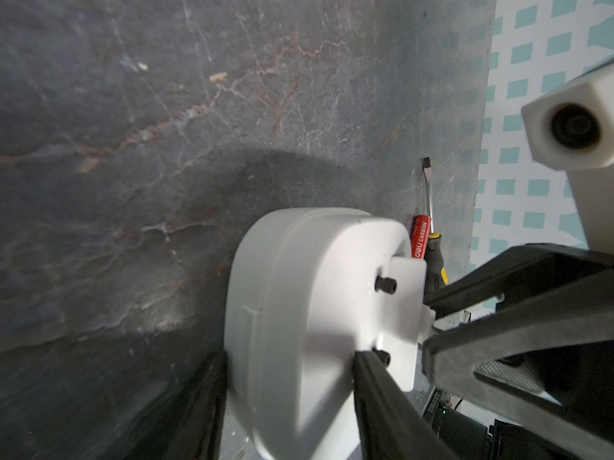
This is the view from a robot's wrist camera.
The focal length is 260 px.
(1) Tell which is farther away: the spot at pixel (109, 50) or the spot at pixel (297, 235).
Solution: the spot at pixel (297, 235)
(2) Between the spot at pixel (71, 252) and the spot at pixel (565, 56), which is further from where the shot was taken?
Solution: the spot at pixel (565, 56)
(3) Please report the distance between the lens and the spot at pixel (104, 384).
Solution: 67 millimetres
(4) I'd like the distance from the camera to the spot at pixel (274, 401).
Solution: 79 millimetres
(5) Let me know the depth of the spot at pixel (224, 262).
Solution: 93 millimetres
